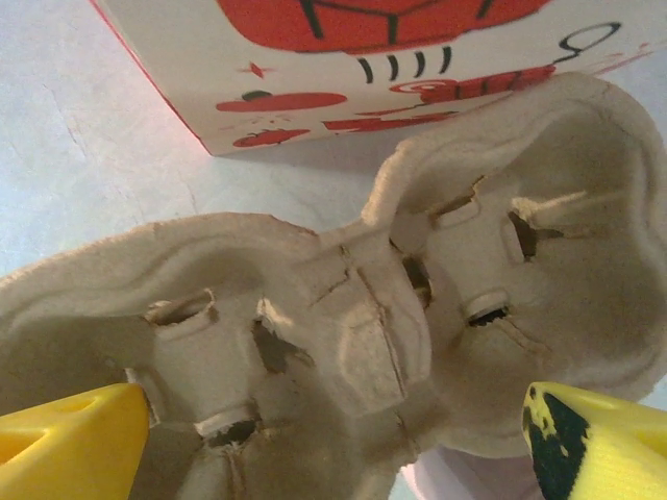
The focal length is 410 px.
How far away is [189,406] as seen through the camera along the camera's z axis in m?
0.14

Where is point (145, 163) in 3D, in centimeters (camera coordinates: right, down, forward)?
(-9.6, -4.7, 21.4)

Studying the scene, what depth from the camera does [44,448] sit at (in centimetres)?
6.4

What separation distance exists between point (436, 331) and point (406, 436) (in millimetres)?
48

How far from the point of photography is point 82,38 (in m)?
0.20

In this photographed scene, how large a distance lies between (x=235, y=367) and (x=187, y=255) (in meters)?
0.06

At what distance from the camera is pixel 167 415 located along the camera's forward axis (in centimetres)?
14.1

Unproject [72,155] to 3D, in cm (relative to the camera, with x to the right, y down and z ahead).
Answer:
(-13.1, -4.9, 20.8)

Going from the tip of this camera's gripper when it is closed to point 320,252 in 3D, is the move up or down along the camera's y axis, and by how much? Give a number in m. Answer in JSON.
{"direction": "up", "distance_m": 0.035}

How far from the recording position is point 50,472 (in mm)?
64

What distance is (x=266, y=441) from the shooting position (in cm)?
14.1

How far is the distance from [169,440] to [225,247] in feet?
0.27

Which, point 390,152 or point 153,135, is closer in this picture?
point 153,135

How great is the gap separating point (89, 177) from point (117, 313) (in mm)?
139

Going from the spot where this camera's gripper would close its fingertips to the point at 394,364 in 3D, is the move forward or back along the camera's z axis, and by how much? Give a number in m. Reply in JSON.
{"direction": "forward", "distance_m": 0.018}

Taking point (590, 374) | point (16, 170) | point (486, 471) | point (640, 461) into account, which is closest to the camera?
point (640, 461)

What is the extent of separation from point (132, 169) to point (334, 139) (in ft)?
0.36

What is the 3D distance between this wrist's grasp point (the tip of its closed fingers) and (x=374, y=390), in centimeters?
2.0

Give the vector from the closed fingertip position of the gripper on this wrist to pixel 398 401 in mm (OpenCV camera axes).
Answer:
(18, 6, 19)

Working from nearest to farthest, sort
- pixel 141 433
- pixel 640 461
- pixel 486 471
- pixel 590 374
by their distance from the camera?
pixel 640 461
pixel 141 433
pixel 590 374
pixel 486 471

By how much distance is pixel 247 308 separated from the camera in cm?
13.9

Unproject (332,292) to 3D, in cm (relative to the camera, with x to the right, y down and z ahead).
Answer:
(0.1, 1.1, 10.8)

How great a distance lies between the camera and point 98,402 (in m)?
0.08

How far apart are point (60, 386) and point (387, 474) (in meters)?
0.10

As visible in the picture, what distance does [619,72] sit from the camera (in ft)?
0.86

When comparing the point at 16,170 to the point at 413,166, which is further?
the point at 16,170

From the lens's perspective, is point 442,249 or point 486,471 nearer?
point 442,249
